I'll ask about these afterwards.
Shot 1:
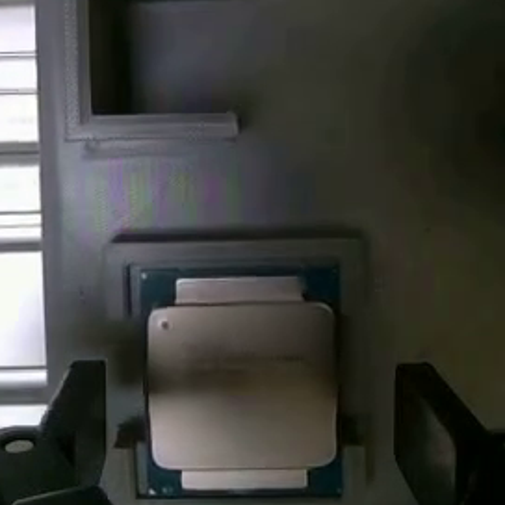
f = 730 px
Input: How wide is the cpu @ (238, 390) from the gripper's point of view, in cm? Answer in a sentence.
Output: It measures about 4.3 centimetres.
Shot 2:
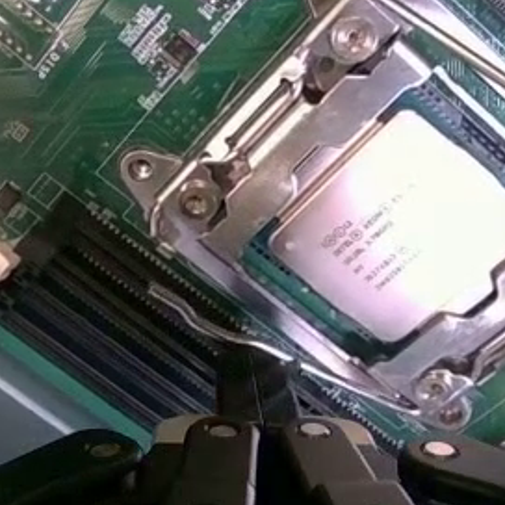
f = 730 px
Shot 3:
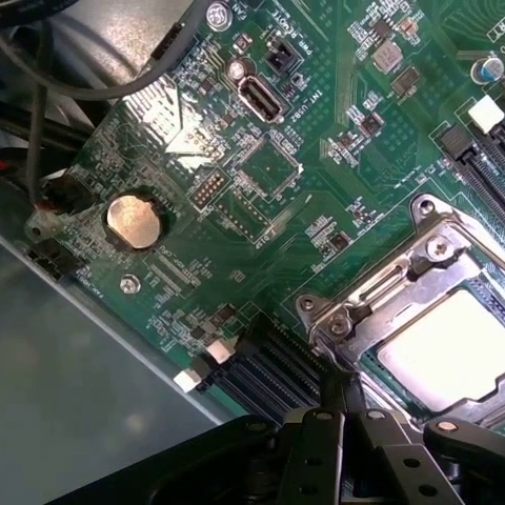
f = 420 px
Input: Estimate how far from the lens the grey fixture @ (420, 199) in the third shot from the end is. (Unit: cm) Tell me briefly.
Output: Approximately 17.3 centimetres.
